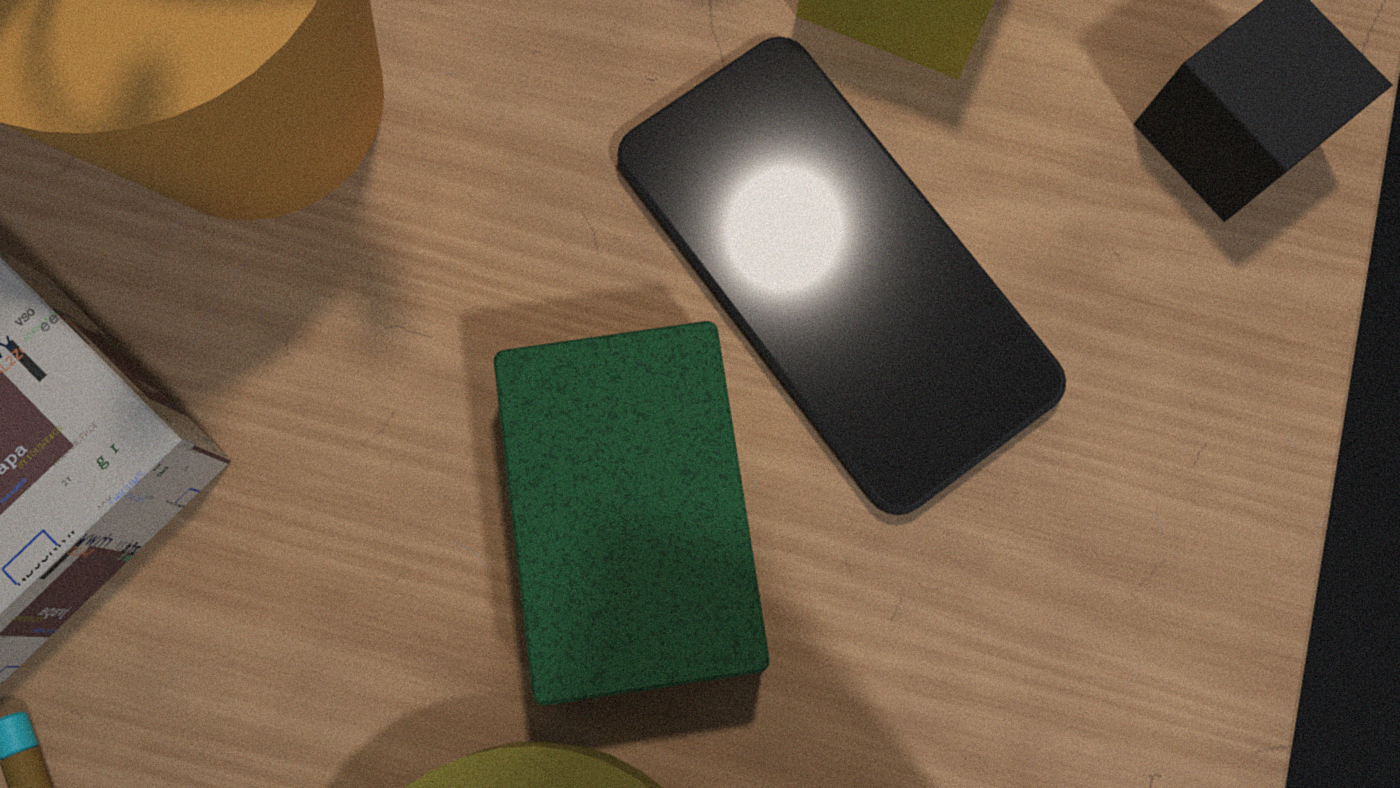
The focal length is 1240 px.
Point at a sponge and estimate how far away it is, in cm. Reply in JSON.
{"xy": [628, 514], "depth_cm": 33.7}
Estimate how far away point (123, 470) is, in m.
0.33
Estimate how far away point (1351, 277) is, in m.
0.39
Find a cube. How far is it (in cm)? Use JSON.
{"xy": [1258, 101], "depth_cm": 35.1}
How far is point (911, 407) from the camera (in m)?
0.37
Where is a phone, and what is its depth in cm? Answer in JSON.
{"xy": [841, 274], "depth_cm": 37.6}
